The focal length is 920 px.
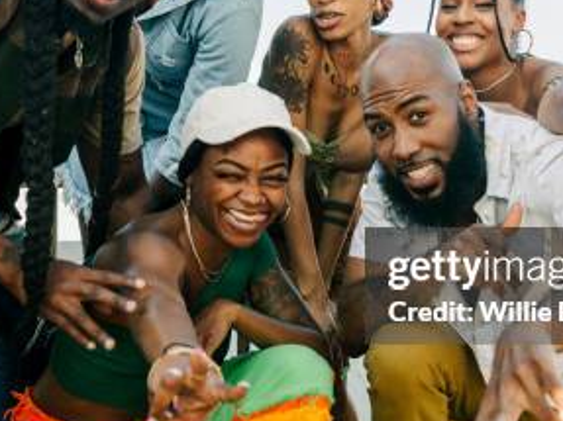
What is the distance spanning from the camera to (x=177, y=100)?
280cm

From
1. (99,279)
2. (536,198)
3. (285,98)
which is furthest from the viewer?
(285,98)

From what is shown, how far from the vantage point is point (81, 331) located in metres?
1.85

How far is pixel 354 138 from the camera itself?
2733mm

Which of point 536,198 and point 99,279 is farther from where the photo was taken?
point 536,198

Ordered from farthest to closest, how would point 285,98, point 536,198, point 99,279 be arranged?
point 285,98 → point 536,198 → point 99,279

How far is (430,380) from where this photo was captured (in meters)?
2.27

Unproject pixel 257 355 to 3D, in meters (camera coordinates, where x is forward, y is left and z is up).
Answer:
(2.13, 0.05, -0.33)

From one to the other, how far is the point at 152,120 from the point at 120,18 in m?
0.70

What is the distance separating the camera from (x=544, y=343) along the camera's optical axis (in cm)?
191

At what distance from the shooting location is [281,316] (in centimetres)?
224

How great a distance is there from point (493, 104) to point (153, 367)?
123 centimetres

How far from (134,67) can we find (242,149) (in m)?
0.47

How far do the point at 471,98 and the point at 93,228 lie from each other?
1.03 metres

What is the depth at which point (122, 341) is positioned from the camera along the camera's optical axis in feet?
6.79

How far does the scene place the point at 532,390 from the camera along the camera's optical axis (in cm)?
187

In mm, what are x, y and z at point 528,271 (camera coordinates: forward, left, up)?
(2214, -588, -143)

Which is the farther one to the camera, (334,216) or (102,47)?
(334,216)

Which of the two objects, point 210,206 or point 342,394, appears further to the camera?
point 342,394

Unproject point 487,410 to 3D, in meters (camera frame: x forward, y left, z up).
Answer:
(1.88, -0.41, -0.40)

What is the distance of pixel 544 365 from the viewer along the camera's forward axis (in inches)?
73.5

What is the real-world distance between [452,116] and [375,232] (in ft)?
1.16

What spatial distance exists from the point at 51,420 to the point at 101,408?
0.38ft
